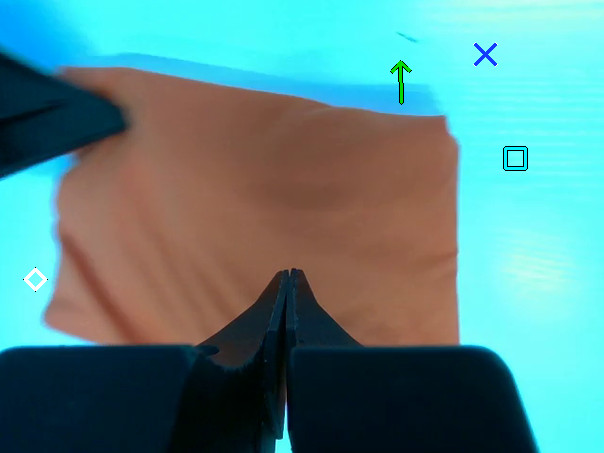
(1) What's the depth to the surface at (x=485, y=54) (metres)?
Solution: 0.166
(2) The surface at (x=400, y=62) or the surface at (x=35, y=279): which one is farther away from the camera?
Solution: surface at (x=35, y=279)
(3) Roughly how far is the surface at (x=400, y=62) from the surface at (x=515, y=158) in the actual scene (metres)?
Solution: 0.072
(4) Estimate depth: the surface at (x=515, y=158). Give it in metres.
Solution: 0.179
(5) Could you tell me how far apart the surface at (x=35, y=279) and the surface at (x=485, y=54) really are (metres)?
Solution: 0.387
